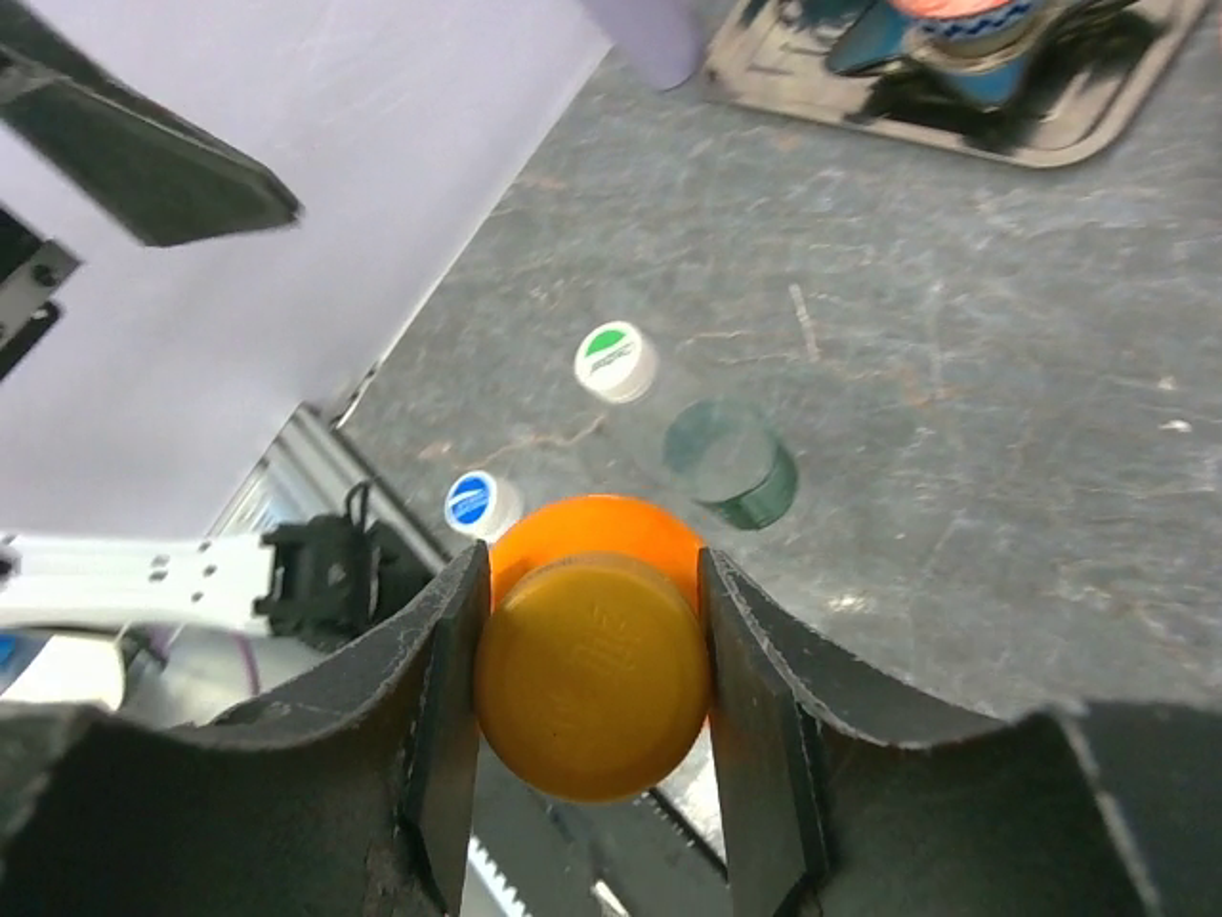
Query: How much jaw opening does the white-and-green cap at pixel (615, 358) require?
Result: 35 millimetres
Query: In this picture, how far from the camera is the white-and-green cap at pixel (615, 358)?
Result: 314 millimetres
